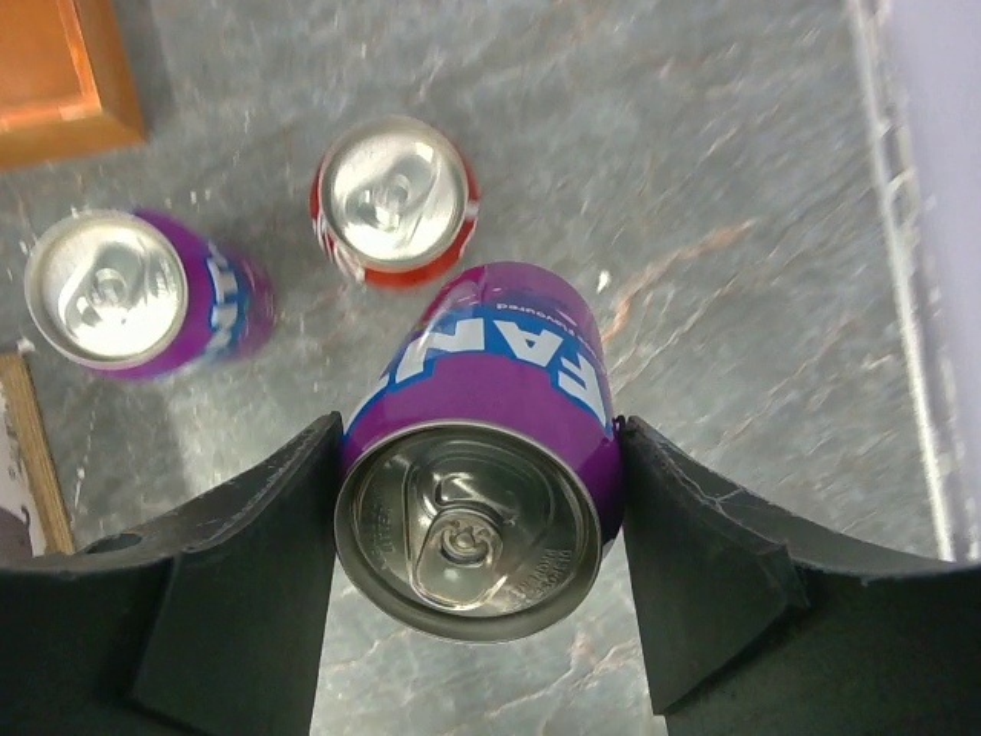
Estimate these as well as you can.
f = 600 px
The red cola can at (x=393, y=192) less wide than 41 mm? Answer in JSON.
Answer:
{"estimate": false}
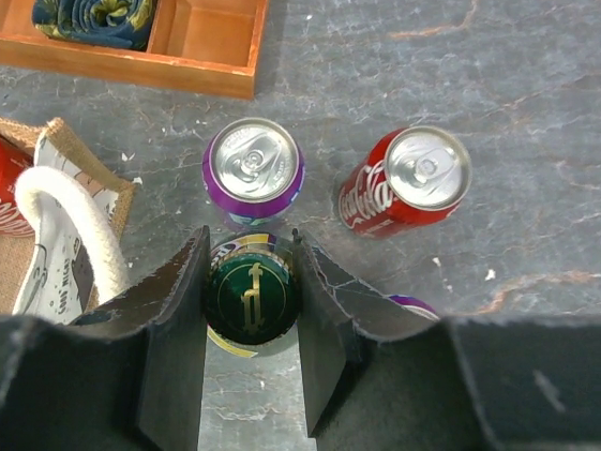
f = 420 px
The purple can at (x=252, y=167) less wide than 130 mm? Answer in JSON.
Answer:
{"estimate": true}
